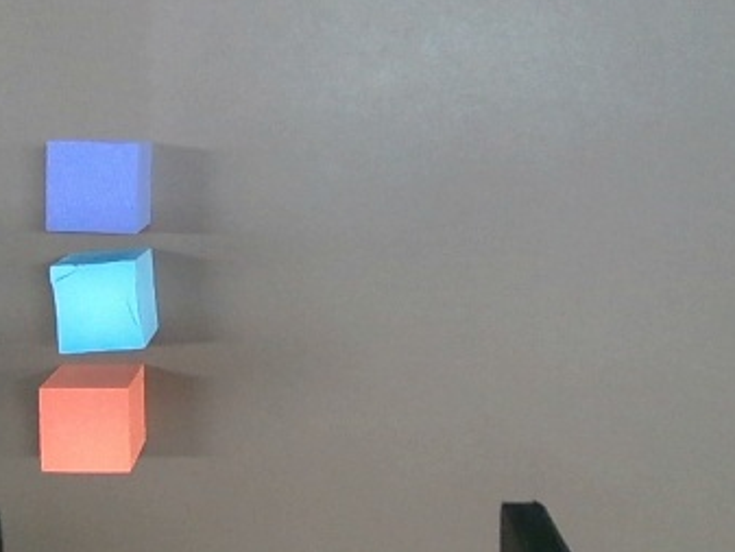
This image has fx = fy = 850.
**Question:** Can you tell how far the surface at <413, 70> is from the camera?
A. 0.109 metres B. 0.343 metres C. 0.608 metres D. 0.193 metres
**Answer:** C. 0.608 metres

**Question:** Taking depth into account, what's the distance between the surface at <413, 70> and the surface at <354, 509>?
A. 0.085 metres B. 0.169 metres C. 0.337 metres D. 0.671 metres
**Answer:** C. 0.337 metres

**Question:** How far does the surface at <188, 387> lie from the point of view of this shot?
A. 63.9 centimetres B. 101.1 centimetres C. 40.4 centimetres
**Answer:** A. 63.9 centimetres

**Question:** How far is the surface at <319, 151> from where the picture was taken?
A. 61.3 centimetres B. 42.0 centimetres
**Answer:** A. 61.3 centimetres

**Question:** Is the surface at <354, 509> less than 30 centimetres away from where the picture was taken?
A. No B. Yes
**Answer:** A. No

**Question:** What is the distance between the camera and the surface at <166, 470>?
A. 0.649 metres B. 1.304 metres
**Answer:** A. 0.649 metres

